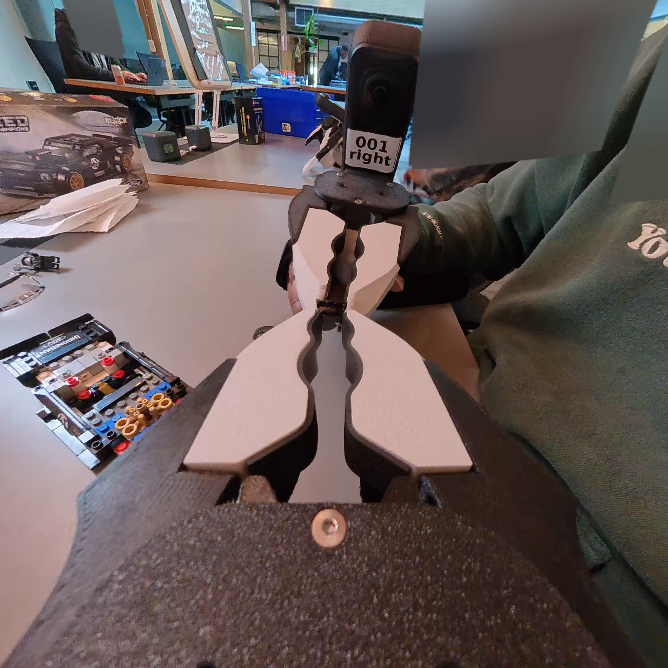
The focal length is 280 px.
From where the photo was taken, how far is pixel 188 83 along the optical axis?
3.22 metres

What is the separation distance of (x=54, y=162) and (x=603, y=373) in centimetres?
75.9

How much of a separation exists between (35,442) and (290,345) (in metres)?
0.22

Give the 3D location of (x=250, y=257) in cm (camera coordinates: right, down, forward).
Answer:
(-12.2, -11.2, 41.5)

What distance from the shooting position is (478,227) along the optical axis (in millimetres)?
344

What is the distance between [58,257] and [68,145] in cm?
26.6

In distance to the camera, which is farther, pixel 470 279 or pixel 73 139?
pixel 73 139

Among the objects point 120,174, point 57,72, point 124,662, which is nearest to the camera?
point 124,662

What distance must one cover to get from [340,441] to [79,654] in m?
0.18

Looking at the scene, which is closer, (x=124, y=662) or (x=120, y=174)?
(x=124, y=662)

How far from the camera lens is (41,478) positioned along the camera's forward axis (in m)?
0.18

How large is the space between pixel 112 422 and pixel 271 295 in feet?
0.67

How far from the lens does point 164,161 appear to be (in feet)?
2.37

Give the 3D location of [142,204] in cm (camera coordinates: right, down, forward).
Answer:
(-36.3, -24.5, 53.7)

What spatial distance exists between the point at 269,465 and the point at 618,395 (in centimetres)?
21.9

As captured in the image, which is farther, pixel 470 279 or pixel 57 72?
pixel 57 72

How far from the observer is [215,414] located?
0.07m

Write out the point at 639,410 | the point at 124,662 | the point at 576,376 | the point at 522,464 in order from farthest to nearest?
the point at 576,376, the point at 639,410, the point at 522,464, the point at 124,662

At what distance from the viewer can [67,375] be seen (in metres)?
0.21

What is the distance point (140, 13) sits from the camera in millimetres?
3755

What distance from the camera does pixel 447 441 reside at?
0.07 meters

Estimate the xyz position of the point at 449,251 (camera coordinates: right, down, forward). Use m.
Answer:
(0.138, -0.099, 0.339)

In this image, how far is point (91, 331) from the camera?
0.784ft
